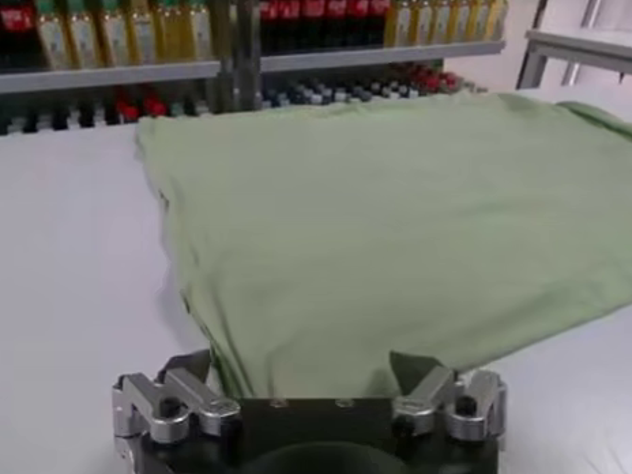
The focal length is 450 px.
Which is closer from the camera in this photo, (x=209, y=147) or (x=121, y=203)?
(x=121, y=203)

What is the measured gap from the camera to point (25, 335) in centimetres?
24.6

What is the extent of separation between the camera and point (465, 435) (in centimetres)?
16.3

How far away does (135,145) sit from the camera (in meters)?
0.494

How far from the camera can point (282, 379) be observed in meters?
0.226

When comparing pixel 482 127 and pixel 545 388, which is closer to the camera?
pixel 545 388

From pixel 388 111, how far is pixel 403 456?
548 mm

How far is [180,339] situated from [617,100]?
2.624 ft

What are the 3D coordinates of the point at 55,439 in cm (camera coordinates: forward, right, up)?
(19.6, -12.2, -9.4)

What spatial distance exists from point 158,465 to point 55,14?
3.969 feet

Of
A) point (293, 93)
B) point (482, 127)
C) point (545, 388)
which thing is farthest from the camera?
point (293, 93)

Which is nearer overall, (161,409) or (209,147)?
(161,409)

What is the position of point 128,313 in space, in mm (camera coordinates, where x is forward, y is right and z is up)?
(270, -117, -48)

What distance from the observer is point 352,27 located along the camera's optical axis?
4.484 feet

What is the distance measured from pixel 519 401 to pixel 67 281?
11.05 inches

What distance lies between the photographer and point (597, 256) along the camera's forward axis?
0.343m

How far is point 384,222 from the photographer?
0.371 m

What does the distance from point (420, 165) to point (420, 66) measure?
1.388m

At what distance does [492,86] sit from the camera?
2.257m

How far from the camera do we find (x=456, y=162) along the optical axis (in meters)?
0.485

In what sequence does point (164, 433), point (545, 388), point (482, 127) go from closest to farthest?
point (164, 433)
point (545, 388)
point (482, 127)

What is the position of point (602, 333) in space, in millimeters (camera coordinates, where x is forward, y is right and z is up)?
(276, 167, -56)

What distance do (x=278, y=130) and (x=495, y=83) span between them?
201.7cm
